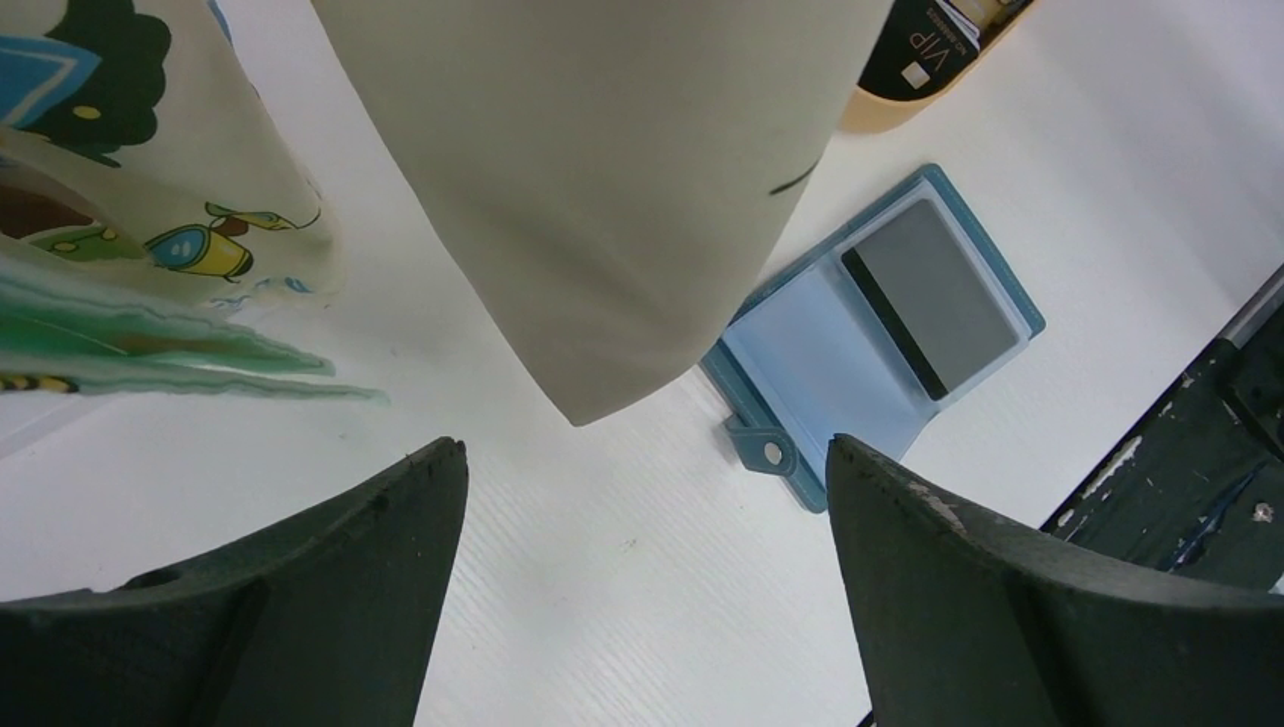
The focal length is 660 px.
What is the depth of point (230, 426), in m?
0.28
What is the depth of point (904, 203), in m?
0.32
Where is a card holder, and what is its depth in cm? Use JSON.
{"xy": [885, 324], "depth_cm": 31.3}
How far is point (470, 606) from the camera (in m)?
0.29
